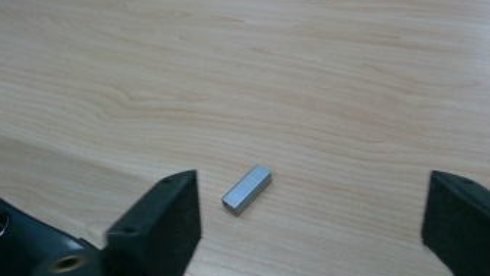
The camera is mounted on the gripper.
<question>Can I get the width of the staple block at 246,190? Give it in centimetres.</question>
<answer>1.5 cm</answer>
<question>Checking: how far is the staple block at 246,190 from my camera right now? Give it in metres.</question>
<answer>0.200 m</answer>
